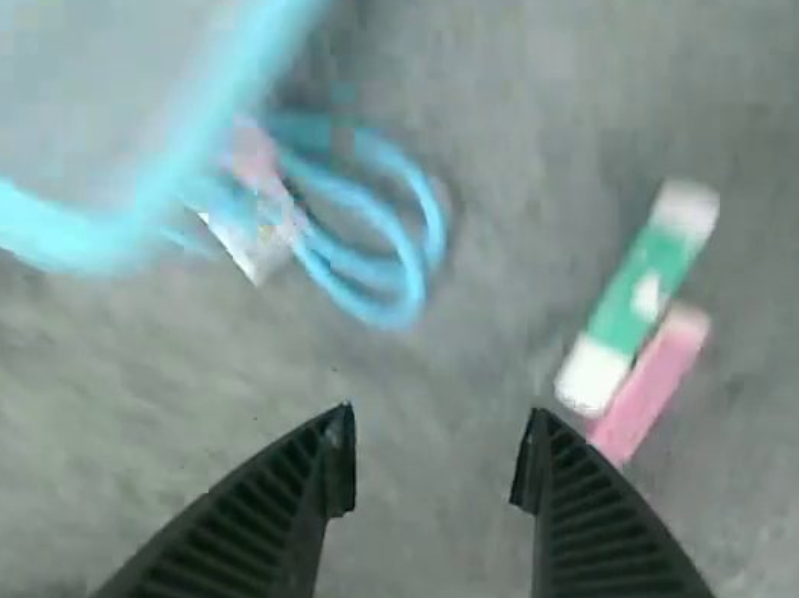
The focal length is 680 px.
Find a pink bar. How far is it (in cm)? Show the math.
Position in the image: (650, 385)
Edge pixels: (632, 369), (670, 396)
Span in pixels = √((670 − 632)² + (396 − 369)²) = 47 px
Real span ≈ 1.6 cm
Distance from the camera = focal length × real span ÷ span in pixels = 680 × 1.6 ÷ 47 = 23.1 cm
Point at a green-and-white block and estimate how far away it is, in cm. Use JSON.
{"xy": [639, 300], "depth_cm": 23.2}
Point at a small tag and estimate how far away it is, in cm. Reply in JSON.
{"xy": [259, 232], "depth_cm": 23.6}
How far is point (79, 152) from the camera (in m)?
0.226
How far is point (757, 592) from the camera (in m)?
0.283
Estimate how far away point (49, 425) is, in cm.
24.9
